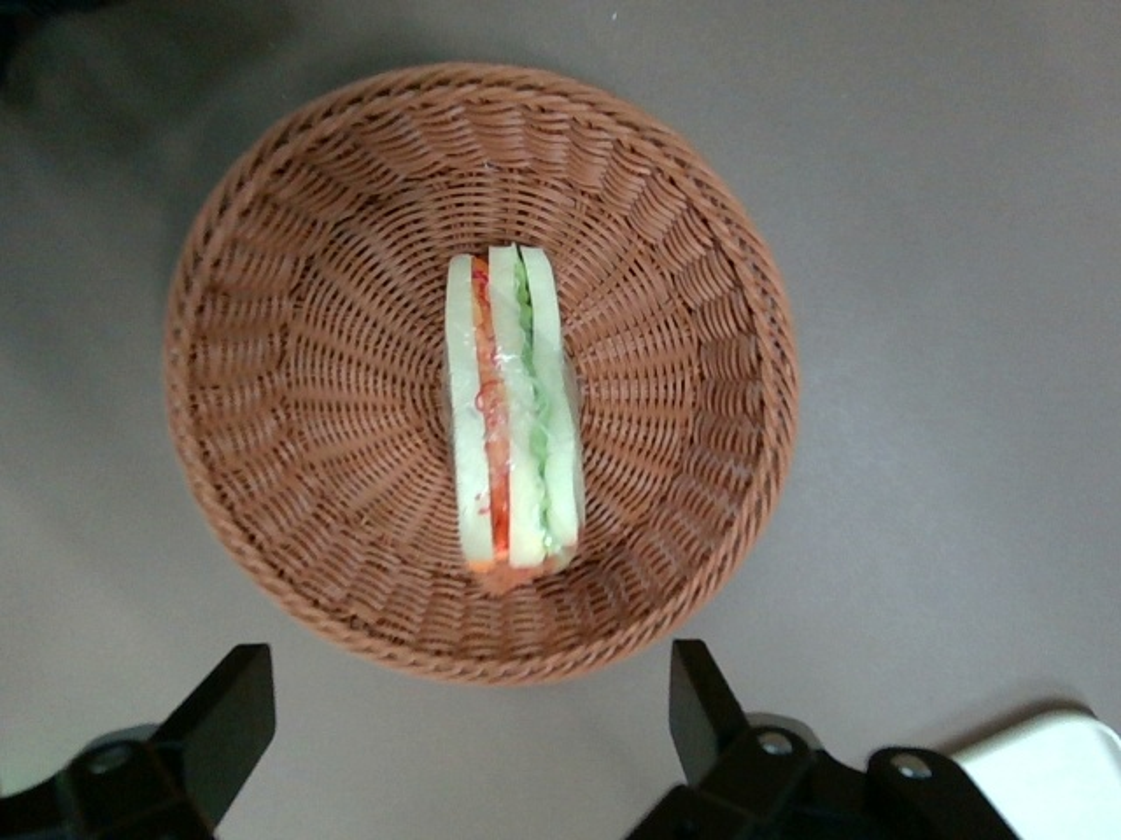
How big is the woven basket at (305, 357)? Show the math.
Actual size ≈ 28.8 cm
Opposite edges: (167, 374), (794, 374)
Size in pixels = 794 − 167 = 627 px
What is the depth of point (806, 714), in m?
0.418
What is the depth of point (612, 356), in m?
0.343
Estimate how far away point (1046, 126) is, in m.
0.323
